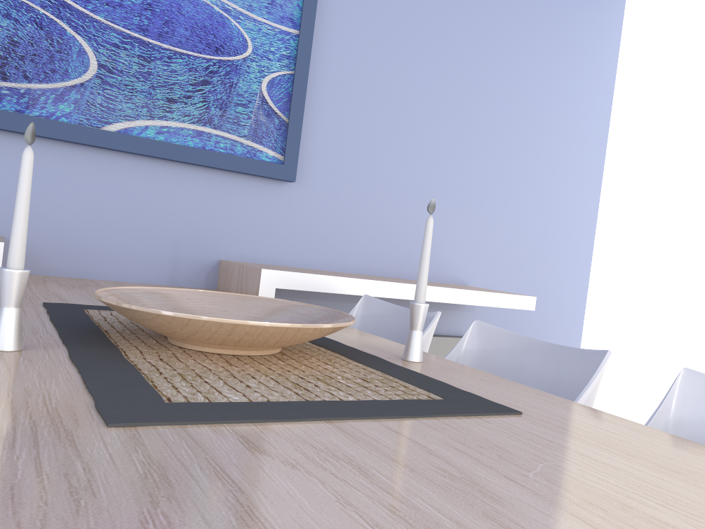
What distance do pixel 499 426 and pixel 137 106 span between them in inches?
73.8

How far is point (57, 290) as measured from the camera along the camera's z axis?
1.80 m

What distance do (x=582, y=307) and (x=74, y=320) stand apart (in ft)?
9.77

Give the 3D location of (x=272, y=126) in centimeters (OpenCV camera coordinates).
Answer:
(-32, -55, 250)

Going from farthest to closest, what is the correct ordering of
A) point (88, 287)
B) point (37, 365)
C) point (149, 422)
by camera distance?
point (88, 287)
point (37, 365)
point (149, 422)

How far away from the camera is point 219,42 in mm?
2368

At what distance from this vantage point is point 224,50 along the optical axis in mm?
2379

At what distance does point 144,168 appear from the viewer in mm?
2335

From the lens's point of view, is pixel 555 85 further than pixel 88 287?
Yes

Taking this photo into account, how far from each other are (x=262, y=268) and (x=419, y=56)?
1386mm

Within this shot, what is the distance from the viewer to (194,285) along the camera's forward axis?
96.8 inches

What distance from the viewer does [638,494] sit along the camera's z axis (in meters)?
0.64

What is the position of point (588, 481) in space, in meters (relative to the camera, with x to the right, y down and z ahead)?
(0.25, 0.23, 0.66)

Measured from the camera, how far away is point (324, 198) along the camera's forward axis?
2.71 metres

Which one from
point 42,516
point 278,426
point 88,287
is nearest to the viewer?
point 42,516

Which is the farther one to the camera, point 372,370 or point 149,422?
point 372,370

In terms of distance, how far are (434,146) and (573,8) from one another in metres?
1.20

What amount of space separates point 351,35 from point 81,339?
205 centimetres

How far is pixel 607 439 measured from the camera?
85cm

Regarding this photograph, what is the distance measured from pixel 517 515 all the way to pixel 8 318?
2.55 ft

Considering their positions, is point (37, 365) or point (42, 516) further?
point (37, 365)

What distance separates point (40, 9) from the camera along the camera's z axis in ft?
6.79

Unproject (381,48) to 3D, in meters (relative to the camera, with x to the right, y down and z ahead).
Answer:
(0.13, -0.97, 2.80)
